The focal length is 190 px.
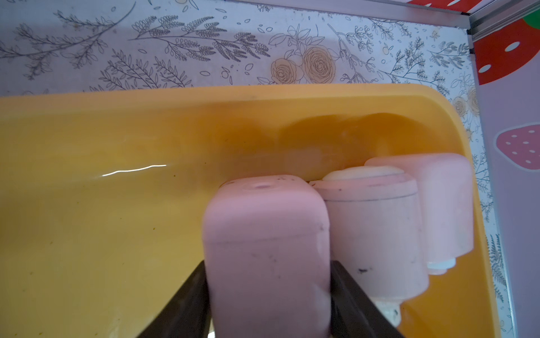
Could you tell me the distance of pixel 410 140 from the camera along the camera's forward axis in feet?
0.568

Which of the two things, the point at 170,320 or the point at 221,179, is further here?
the point at 221,179

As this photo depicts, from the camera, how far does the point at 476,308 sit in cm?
15.3

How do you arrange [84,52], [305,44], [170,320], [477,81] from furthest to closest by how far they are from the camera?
[477,81]
[305,44]
[84,52]
[170,320]

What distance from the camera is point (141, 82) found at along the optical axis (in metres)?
0.146

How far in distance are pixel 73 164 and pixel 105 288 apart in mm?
82

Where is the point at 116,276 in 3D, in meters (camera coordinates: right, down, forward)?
(-0.106, 0.073, 0.133)

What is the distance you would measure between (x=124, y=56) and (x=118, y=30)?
0.019 metres

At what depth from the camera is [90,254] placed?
12.9 cm

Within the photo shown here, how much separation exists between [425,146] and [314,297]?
6.41 inches

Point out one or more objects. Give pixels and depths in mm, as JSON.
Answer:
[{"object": "pink pencil sharpener", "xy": [267, 233], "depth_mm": 70}]

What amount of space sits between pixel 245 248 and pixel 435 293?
215 mm

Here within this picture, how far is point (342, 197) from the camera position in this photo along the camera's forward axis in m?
0.102

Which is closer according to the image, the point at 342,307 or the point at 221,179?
the point at 342,307

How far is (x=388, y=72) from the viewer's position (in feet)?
0.737

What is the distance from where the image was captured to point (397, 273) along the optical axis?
9.6 centimetres

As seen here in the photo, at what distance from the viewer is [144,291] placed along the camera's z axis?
0.453ft

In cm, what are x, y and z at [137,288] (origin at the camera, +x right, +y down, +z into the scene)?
(-9.3, 8.2, 13.7)
